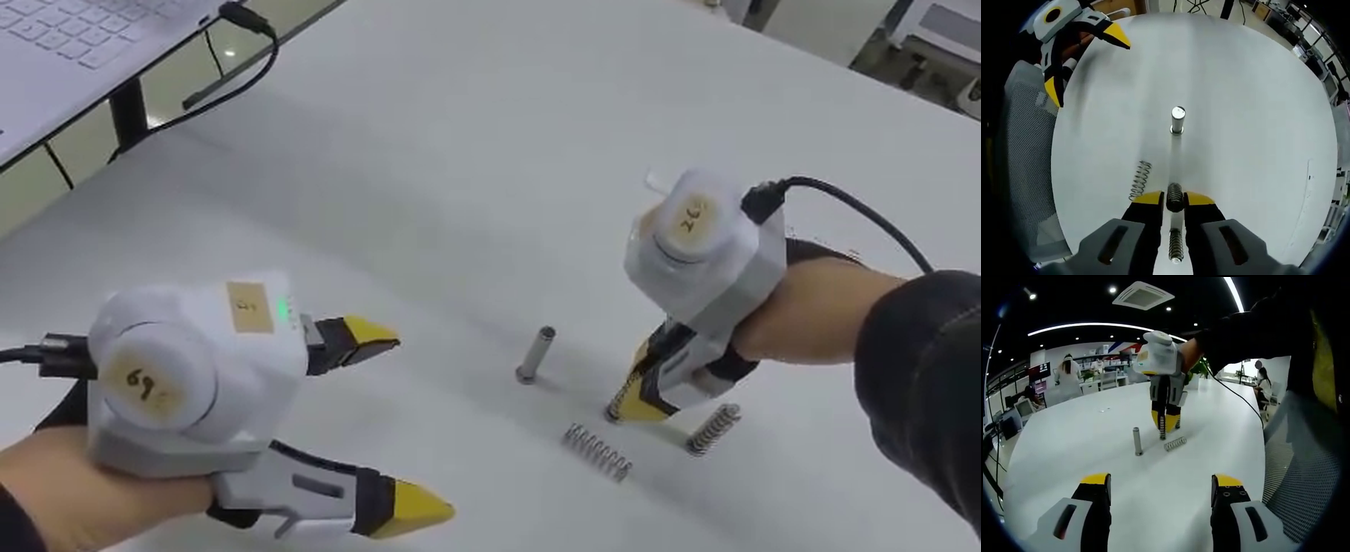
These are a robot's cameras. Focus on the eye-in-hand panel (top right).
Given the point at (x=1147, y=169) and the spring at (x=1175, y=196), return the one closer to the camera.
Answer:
The spring at (x=1175, y=196)
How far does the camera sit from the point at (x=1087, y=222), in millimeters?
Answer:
130 mm
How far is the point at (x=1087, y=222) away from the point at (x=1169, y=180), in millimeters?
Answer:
165 mm
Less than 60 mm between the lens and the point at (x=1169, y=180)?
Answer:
No
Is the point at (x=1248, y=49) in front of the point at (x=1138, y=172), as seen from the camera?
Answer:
No
